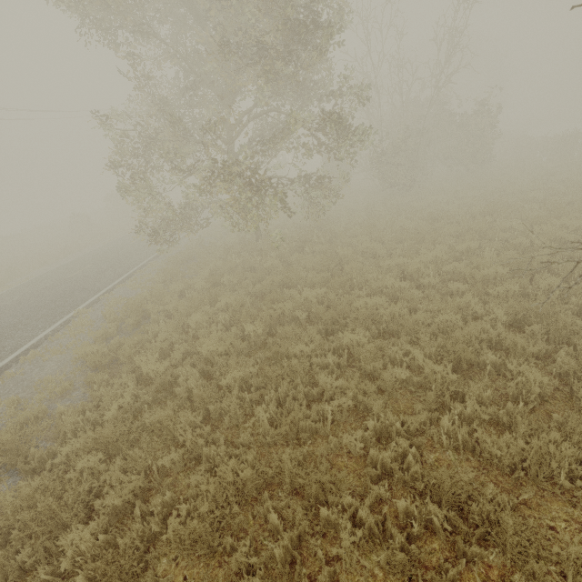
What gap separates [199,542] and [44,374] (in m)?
6.82

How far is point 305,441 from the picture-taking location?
4.54m

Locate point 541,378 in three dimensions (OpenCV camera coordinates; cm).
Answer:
(367, 129, 427)

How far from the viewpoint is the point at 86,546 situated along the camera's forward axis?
3482mm

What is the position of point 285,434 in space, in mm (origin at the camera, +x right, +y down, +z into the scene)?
(-83, 2374, 4824)

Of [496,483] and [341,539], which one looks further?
[496,483]

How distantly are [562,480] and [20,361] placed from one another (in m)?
11.6

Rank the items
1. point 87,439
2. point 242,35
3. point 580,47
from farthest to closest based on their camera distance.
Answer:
point 580,47 > point 242,35 > point 87,439

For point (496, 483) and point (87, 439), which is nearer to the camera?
point (496, 483)

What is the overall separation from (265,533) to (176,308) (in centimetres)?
716

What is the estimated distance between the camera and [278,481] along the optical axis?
13.1 ft

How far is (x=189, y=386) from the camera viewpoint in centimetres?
592

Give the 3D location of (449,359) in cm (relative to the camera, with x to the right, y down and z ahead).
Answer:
(277, 120, 508)

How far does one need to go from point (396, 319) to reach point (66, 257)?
2414 centimetres

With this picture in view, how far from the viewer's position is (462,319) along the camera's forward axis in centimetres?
635

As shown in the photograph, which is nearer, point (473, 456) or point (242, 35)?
point (473, 456)

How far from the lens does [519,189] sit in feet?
46.0

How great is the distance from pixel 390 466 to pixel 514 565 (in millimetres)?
1387

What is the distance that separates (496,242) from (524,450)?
7.97 metres

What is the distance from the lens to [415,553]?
286 cm

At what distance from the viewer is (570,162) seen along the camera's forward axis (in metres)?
16.8

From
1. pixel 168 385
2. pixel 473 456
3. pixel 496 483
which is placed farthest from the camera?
pixel 168 385

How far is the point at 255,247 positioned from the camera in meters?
13.5
